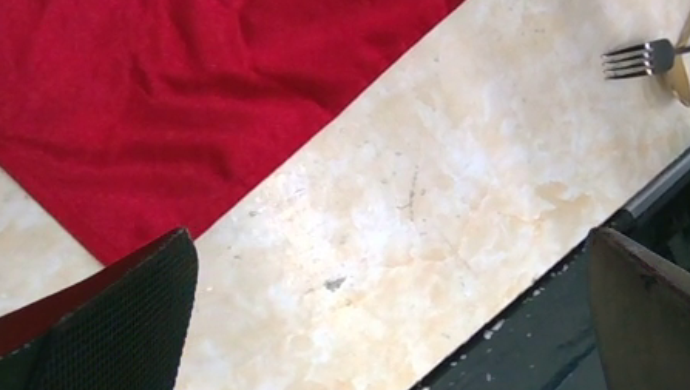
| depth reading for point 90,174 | 30 centimetres |
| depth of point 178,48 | 32 centimetres |
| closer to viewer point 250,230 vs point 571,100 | Point 250,230 |
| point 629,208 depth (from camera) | 47 centimetres |
